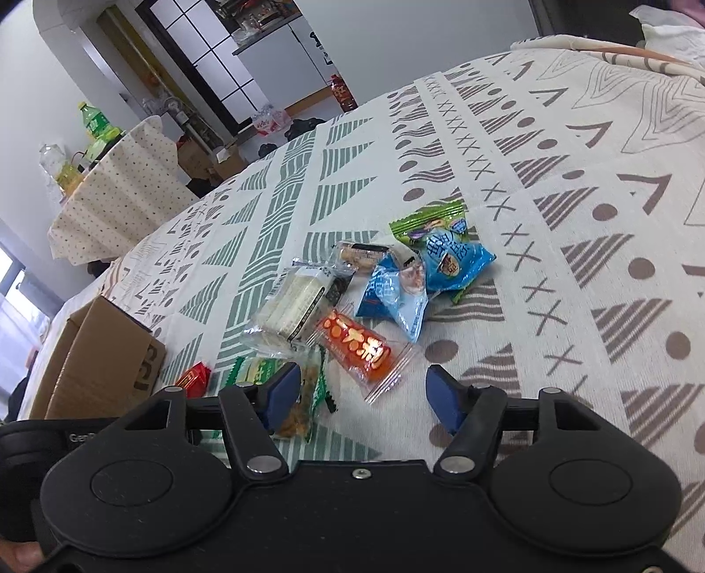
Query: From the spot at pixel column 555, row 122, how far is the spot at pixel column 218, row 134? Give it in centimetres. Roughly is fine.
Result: 345 cm.
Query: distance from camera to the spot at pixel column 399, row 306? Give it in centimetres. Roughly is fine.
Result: 17 cm.
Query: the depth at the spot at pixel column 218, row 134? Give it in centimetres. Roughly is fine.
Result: 289 cm.
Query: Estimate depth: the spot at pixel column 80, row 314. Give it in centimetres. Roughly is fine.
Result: 28 cm.
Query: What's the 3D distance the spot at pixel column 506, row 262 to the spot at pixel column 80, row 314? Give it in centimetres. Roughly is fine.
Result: 43 cm.
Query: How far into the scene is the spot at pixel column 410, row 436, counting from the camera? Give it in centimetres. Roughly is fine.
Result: 14 cm.
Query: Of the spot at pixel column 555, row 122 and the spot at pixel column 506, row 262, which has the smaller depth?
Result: The spot at pixel column 506, row 262.
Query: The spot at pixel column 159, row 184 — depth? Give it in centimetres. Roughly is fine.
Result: 83 cm.
